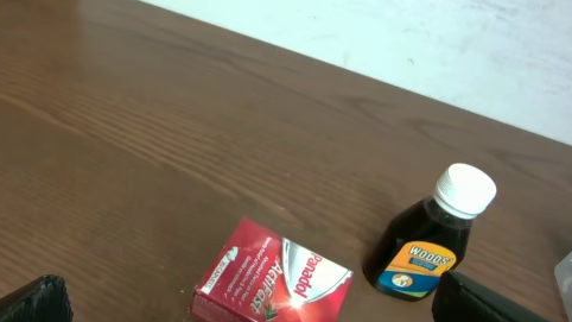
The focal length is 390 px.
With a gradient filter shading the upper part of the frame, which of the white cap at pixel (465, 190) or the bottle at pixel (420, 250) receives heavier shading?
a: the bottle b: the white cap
b
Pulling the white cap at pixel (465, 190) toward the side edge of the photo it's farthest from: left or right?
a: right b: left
b
